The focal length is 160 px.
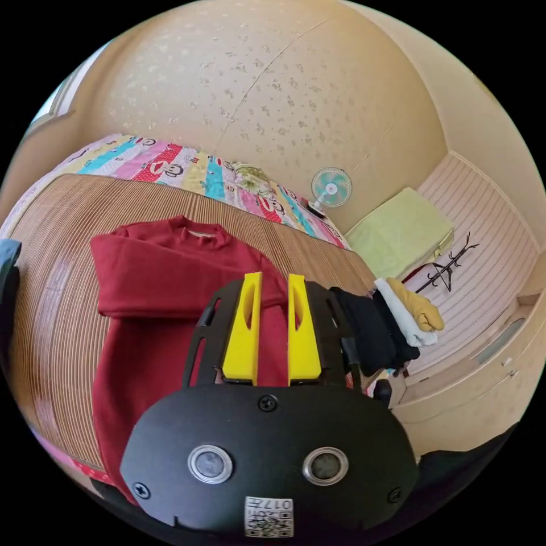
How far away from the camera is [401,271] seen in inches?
65.00

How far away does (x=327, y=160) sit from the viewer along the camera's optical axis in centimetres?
129.6

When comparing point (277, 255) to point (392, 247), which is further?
point (392, 247)

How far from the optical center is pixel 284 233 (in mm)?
797

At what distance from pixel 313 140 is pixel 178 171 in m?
1.205

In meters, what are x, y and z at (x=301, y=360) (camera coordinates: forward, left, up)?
(0.067, -0.012, -0.038)

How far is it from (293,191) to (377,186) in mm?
1200

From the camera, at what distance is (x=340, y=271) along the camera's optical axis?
2.876 feet

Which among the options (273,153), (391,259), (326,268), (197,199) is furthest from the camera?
(391,259)

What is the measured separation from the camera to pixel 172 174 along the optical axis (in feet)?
1.914

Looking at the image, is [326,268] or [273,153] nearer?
[326,268]

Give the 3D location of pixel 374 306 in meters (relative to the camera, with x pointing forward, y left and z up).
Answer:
(0.669, -0.473, -0.135)

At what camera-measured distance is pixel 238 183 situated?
938mm

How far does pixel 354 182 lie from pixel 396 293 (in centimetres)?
154.7

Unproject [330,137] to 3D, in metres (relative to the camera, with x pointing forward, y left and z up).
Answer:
(1.109, -0.520, 1.309)

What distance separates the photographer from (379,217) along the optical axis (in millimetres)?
1892

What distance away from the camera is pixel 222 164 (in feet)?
3.326

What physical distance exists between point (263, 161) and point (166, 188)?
1.027 metres

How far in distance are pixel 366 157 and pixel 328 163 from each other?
0.512m

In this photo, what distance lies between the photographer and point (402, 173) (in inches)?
59.27

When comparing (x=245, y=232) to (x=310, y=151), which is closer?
(x=245, y=232)

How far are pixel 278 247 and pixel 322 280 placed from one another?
238mm

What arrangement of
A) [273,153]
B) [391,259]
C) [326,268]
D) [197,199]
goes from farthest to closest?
[391,259], [273,153], [326,268], [197,199]
